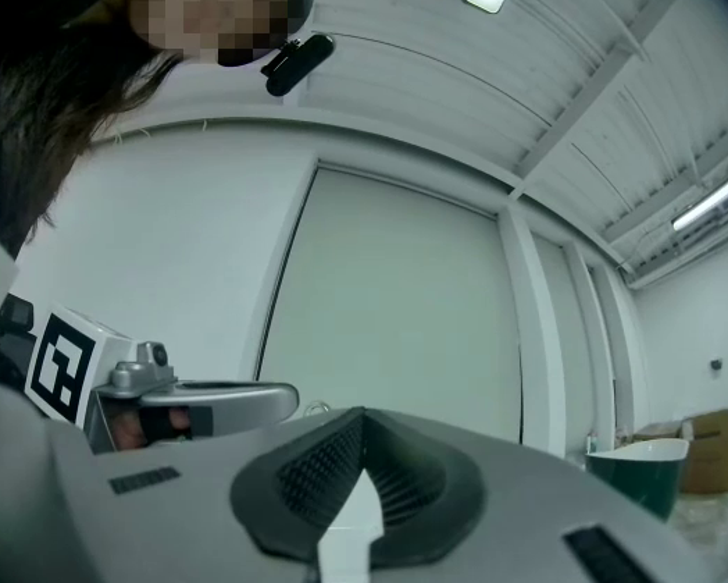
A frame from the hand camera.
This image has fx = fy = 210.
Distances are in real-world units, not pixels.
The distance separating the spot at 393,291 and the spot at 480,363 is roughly 64.1 centimeters.
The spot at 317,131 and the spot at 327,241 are 85.9 centimeters apart.
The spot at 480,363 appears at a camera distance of 103.5 centimeters.
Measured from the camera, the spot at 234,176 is 94.0 centimeters away.
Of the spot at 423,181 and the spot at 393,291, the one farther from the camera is the spot at 423,181.
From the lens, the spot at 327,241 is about 111.6 centimeters away.
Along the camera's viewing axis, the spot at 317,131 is 126.5 centimeters out.
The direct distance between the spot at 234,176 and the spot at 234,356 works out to 90.4 centimeters.
